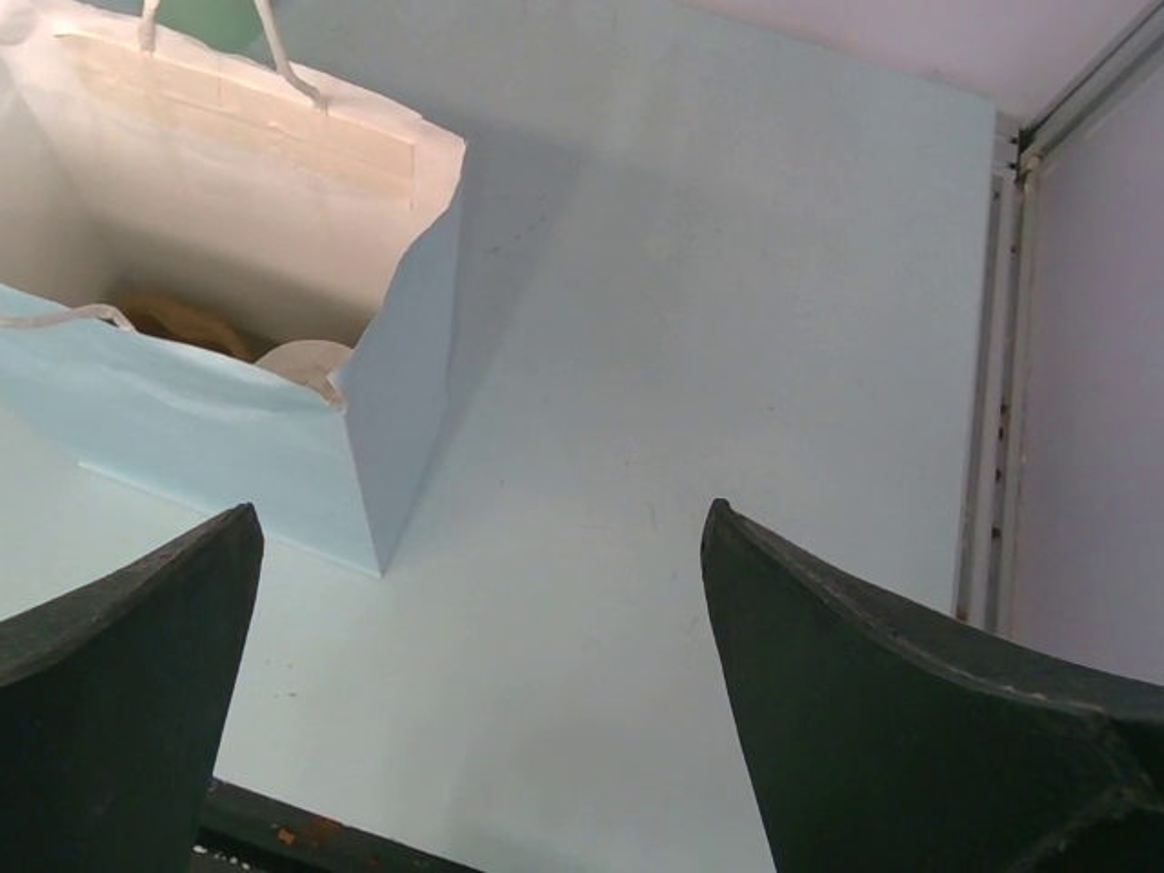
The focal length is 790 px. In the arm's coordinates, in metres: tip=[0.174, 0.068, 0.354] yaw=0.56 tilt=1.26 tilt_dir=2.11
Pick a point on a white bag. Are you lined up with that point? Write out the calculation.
White bag: pixel (108, 155)
Going straight down, the gripper lands at: (444, 673)
Error right in the picture ≈ -0.168 m
Error up in the picture ≈ 0.221 m
Picture right, in the arm's axes = (cos(yaw), sin(yaw)) = (cos(0.56), sin(0.56)) = (0.847, 0.531)
Picture up, in the arm's axes = (-sin(yaw), cos(yaw)) = (-0.531, 0.847)
Move = error right × picture right + error up × picture up = -0.168 × (0.847, 0.531) + 0.221 × (-0.531, 0.847) = (-0.260, 0.098) m
Goal = tip + move = (0.174, 0.068) + (-0.260, 0.098) = (-0.086, 0.166) m
Length of the move = √((-0.260)² + 0.098²) = 0.278 m
Lined up (within 0.02 m)? 0.278 ≥ 0.02, so no
